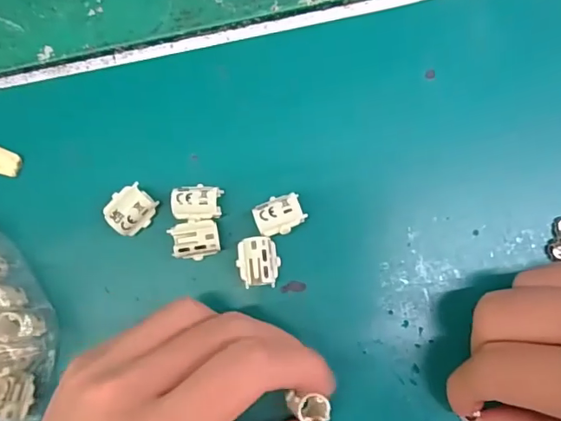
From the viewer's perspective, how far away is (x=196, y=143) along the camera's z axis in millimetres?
253

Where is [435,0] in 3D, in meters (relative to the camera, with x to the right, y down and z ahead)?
(0.073, -0.098, 0.253)

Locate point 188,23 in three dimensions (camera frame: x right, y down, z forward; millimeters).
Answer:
(-46, -91, 255)

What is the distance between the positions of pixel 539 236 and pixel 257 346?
0.145 metres

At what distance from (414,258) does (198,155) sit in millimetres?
116

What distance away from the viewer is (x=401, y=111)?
248 mm

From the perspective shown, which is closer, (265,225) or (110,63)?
(265,225)

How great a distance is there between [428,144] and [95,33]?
0.566ft

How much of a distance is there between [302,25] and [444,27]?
0.219 ft

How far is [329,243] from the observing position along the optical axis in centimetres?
24.2

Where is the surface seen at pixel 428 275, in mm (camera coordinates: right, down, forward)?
(70, 31, 237)

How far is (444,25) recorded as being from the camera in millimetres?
249

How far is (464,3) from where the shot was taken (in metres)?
0.251

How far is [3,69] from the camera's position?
0.256 meters

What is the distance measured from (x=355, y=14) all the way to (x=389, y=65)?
0.101ft

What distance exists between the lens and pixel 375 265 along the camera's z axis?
0.787 feet

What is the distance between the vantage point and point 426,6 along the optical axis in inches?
9.96

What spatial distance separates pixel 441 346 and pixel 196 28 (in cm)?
19.3

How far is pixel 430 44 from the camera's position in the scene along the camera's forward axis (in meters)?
0.250
